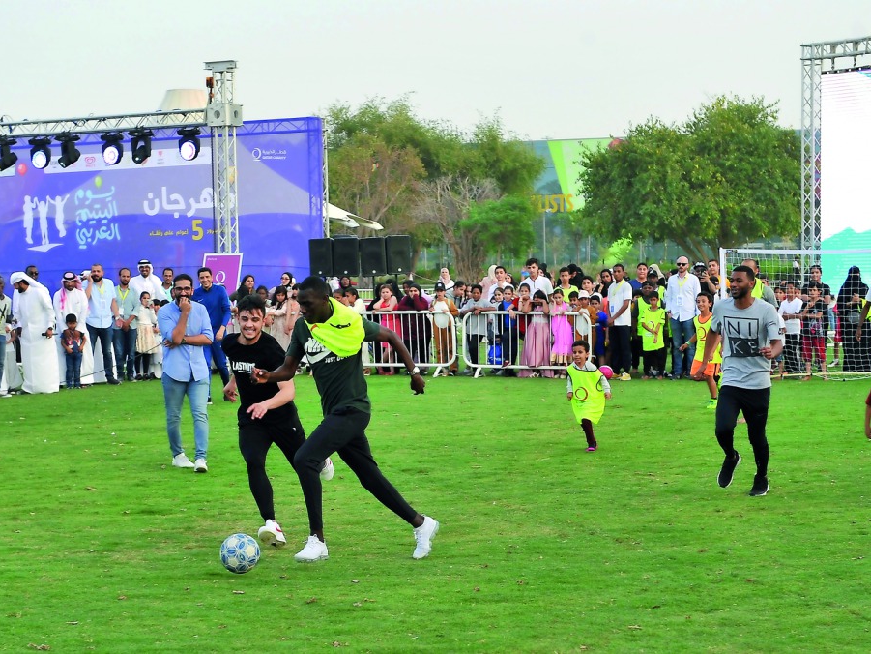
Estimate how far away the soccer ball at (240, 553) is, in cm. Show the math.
Endpoints: (219, 553), (260, 553)
True size ≈ 25.9 cm
Size in the image = 260 - 219 = 41 px
Focal length ≈ 1240 px
Depth = focal length · true size / size in the image = 1240 · 25.9 / 41 = 783.3 cm
